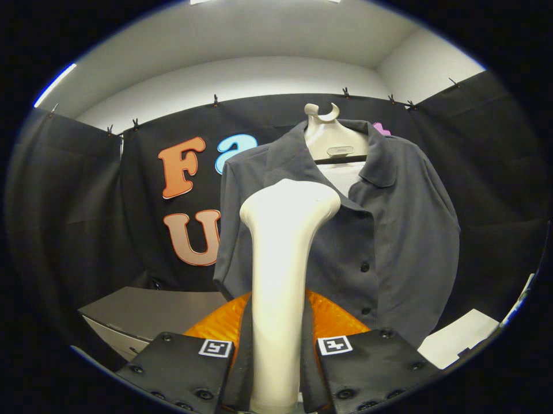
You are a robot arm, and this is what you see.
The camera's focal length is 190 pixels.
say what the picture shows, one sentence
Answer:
A gripper holds a smooth white object in front of a dark grey button-up garment on a hanger, with black curtains behind.
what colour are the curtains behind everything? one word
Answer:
Black
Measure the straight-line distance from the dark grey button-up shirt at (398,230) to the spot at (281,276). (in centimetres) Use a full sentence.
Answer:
The distance separating the dark grey button-up shirt at (398,230) and the spot at (281,276) is roughly 25.8cm.
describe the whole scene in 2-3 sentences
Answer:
A fisheye view shows a gripper with black fingers and marker tags holding a smooth white object with a flared top. Behind it, a dark grey collared garment hangs on a pale hanger against black curtains with colourful letters on them. White wall and ceiling show above the curtains, and there are light grey and white surfaces lower down at the sides.
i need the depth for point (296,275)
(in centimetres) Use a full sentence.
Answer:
The z-distance from the camera to point (296,275) is 11.3cm.
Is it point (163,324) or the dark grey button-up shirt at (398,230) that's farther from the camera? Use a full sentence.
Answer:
Given point (163,324) and the dark grey button-up shirt at (398,230), the farther one from the lens is point (163,324).
